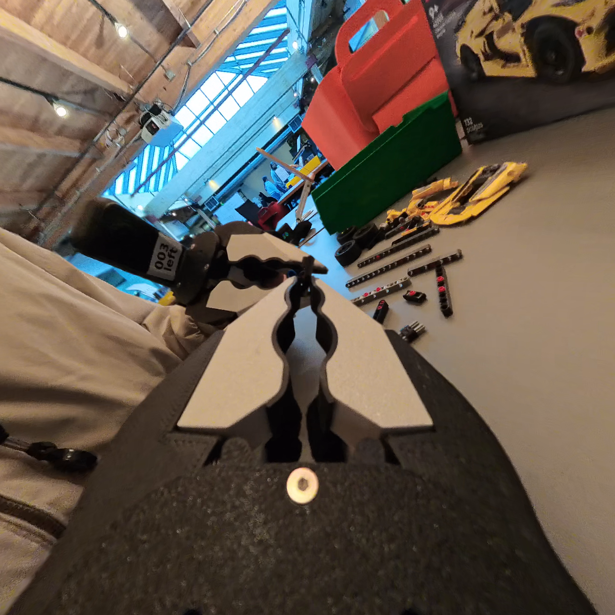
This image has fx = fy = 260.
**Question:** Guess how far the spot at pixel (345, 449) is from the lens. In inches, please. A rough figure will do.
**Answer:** about 7 inches

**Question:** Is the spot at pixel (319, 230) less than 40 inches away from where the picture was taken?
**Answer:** yes

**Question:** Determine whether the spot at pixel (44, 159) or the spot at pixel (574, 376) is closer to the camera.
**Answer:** the spot at pixel (574, 376)

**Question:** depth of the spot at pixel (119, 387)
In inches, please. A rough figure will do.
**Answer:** about 11 inches

